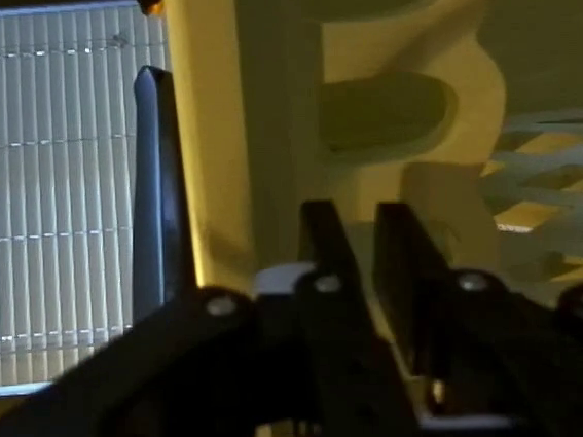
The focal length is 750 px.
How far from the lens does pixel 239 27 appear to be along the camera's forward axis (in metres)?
0.165

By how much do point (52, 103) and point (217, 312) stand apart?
7.221 ft

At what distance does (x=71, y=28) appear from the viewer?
2.211 meters

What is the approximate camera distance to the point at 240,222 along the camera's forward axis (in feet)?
0.594

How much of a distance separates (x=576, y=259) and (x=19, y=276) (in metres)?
2.010

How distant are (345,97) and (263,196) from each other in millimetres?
42

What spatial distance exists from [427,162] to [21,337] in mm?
2039

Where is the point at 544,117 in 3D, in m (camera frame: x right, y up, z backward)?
(0.148, 0.060, -0.457)

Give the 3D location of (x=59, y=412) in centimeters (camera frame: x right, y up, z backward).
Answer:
(-3.0, -2.5, -9.5)

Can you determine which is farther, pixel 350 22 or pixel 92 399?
pixel 350 22

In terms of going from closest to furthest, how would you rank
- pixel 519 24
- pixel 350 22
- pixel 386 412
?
1. pixel 386 412
2. pixel 350 22
3. pixel 519 24

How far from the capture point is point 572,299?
0.127 metres

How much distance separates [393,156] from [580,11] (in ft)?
0.966

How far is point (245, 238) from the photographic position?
0.598 feet

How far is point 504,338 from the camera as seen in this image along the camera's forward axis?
10.9 centimetres

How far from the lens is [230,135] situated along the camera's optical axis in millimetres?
173

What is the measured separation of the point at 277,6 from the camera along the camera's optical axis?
0.565 feet

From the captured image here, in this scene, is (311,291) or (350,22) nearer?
(311,291)

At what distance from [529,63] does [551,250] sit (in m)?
0.211

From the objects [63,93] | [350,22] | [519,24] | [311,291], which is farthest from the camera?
[63,93]

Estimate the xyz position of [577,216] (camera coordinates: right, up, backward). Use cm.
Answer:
(11.1, 0.1, -30.9)

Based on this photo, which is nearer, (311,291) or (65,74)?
(311,291)

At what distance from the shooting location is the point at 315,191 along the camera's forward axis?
7.82 inches
